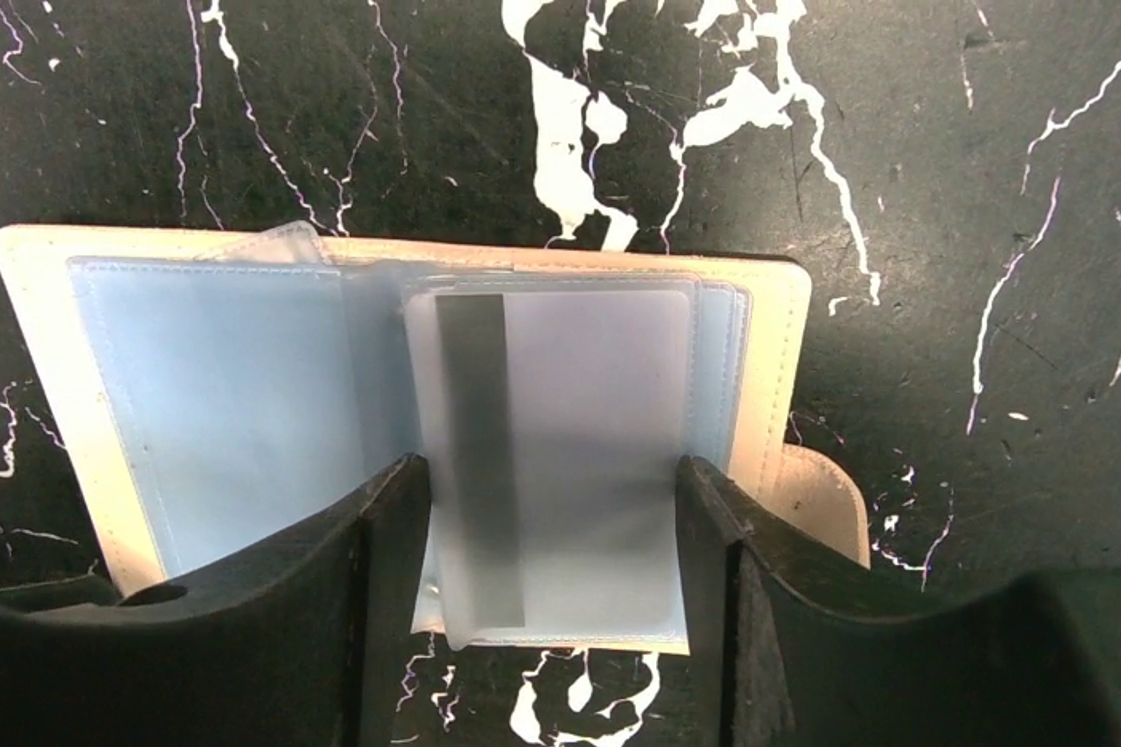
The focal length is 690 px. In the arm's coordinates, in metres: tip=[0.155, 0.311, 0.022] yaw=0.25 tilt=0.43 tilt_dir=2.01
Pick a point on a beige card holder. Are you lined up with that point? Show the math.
Beige card holder: pixel (34, 248)
Spot straight below the gripper: (552, 466)
Error right in the image ≈ -0.105 m
Error up in the image ≈ 0.046 m
Image right, in the arm's axes = (cos(yaw), sin(yaw)) = (cos(0.25), sin(0.25)) = (0.969, 0.247)
Image up, in the arm's axes = (-sin(yaw), cos(yaw)) = (-0.247, 0.969)
Move = error right * image right + error up * image up = -0.105 * (0.969, 0.247) + 0.046 * (-0.247, 0.969) = (-0.113, 0.019) m
Goal = tip + move = (0.155, 0.311) + (-0.113, 0.019) = (0.042, 0.330) m
Length of the move = sqrt((-0.113)^2 + 0.019^2) = 0.115 m
Lined up (within 0.02 m)? 0.115 >= 0.02, so no
